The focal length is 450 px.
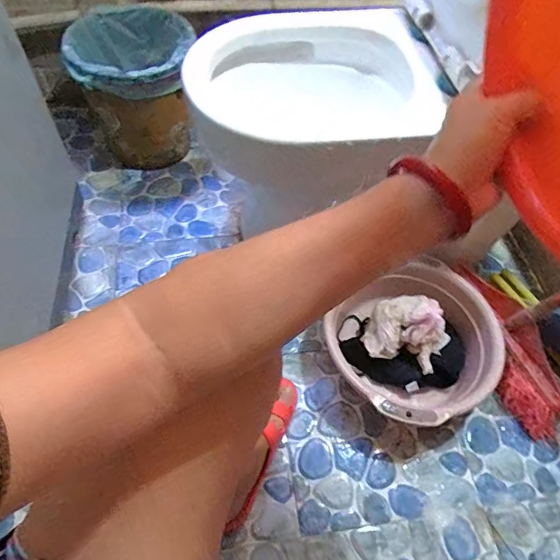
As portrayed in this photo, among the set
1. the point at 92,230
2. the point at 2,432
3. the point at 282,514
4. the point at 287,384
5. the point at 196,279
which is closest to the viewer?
the point at 2,432

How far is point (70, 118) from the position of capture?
1020 mm

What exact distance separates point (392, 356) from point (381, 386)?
59 millimetres

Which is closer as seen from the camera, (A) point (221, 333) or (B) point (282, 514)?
(A) point (221, 333)

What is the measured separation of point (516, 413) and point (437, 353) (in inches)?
6.54

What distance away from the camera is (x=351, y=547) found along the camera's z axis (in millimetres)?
679

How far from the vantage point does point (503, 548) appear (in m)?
0.692

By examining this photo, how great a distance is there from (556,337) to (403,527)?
0.413 m

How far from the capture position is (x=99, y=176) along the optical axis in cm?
105.3

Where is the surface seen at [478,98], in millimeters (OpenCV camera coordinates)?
(138, -126, 312)

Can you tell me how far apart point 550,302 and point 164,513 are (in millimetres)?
647

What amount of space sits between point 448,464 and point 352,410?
0.176 m

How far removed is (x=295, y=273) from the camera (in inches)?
11.71

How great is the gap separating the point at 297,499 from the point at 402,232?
1.824 ft

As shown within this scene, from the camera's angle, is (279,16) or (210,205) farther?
(210,205)

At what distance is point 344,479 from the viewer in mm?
731

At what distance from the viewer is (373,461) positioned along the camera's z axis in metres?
0.747

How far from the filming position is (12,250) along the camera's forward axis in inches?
23.71

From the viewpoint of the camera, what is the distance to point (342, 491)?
72.1 cm

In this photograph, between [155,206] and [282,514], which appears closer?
[282,514]

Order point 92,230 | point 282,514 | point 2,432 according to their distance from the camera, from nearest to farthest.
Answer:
point 2,432 → point 282,514 → point 92,230

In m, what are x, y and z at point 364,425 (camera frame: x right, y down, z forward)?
(0.146, 0.251, 0.779)

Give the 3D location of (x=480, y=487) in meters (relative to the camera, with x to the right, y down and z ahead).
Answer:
(0.328, 0.339, 0.737)
